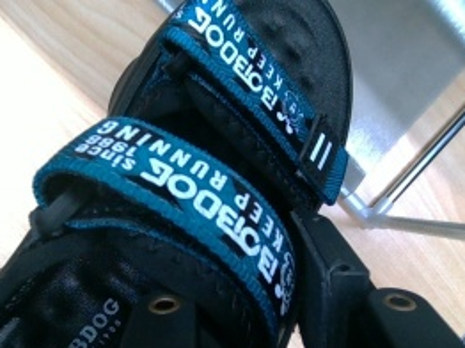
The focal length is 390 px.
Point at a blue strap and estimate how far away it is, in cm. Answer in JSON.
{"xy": [125, 155], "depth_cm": 7.2}
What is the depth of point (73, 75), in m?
0.281
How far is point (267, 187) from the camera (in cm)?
9.4
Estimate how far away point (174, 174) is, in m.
0.072
